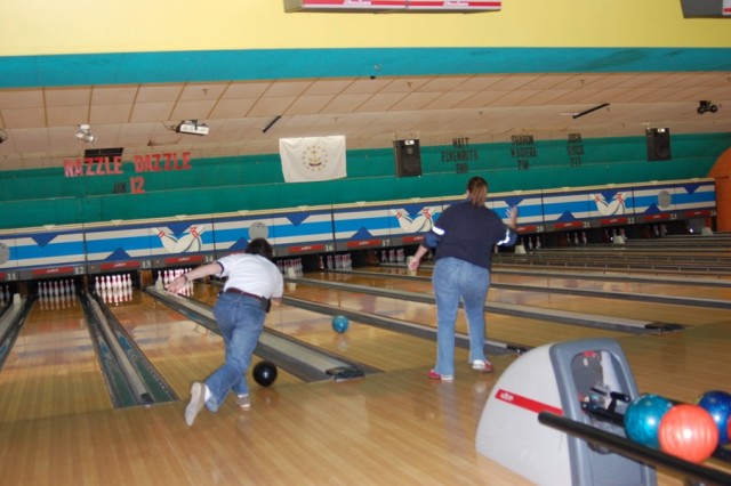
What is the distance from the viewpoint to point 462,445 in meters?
3.36

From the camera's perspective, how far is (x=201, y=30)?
4.41m

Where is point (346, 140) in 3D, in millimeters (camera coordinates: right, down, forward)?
(-289, -1569, 12398)

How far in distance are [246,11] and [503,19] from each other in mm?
1649

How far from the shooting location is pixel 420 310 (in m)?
8.13

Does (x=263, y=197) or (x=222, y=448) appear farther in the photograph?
(x=263, y=197)

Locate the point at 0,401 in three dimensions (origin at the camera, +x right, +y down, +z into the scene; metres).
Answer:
(-2.38, 1.03, 5.28)

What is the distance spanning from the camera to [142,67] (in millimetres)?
4648

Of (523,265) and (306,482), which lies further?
(523,265)

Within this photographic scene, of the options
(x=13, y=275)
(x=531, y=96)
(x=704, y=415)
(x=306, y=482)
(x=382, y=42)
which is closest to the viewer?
(x=704, y=415)

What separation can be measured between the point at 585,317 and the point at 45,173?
8.82 metres

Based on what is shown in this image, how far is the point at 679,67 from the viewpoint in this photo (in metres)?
6.40

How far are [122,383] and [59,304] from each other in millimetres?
6804

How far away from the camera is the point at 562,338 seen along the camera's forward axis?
240 inches

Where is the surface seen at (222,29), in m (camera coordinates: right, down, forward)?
(-0.79, -1.18, 4.45)

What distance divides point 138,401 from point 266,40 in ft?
7.44

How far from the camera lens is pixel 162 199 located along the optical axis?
1325 centimetres

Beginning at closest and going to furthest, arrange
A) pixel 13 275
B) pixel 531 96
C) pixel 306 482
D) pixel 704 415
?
pixel 704 415 < pixel 306 482 < pixel 531 96 < pixel 13 275

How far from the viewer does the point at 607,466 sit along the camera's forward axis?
2672 millimetres

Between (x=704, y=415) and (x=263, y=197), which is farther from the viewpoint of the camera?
(x=263, y=197)

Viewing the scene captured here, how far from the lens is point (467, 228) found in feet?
14.7

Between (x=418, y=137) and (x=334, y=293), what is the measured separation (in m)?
3.12

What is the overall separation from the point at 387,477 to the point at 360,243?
11.2 m
